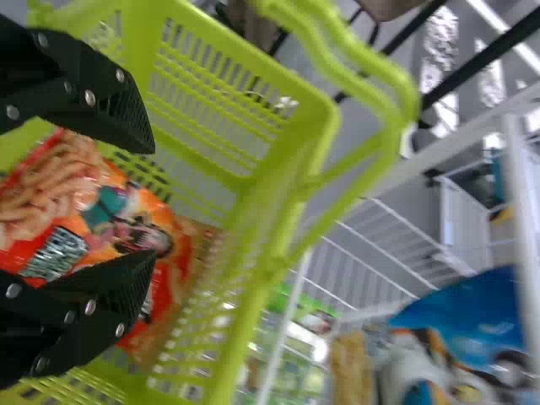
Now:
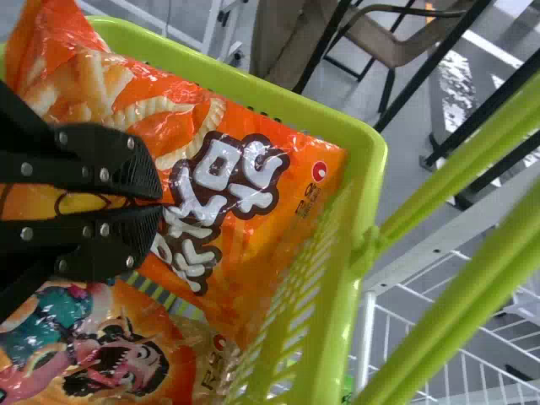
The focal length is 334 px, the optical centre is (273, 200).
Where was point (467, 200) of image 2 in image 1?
hidden
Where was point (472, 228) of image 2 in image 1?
[386, 185]
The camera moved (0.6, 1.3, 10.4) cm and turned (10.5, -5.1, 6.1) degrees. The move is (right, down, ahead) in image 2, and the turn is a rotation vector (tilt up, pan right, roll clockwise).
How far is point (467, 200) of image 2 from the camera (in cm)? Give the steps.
Match in image 1: hidden, so can't triangulate
Depth by eye ≈ 181.3 cm
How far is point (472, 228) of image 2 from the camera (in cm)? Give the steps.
Match in image 1: (386, 185)
Lens distortion: small
Without the rotation = (386, 185) rotated by (-10.5, 5.1, -6.1) degrees = (422, 233)
Shift in x = 422 − 472 = -50 px
Pixels from centre = 422 − 273 = 149 px
Depth = (focal length × move right − pixels from centre × move ahead) ÷ shift = (334 × 0.6 − 149 × 10.4) ÷ (-50) = (200.4 − 1549.6) ÷ (-50) = -1349.2 ÷ (-50) = 27.0 cm
